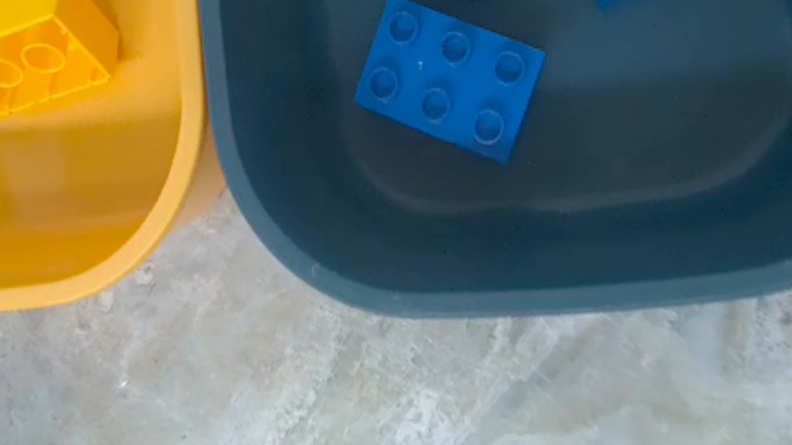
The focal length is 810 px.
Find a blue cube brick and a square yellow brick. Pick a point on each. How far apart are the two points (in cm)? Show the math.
Blue cube brick: pixel (448, 76), depth ≈ 23.1 cm
Square yellow brick: pixel (24, 46), depth ≈ 24.8 cm
Gap in the image plane ≈ 12.8 cm
Depth gap = 24.8 - 23.1 = 1.7 cm
Total distance = √(gap in the image plane² + depth gap²) = √(12.8² + 1.7²) = 12.9 cm
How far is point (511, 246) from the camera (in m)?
0.22
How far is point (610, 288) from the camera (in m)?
0.18
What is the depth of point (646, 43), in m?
0.23
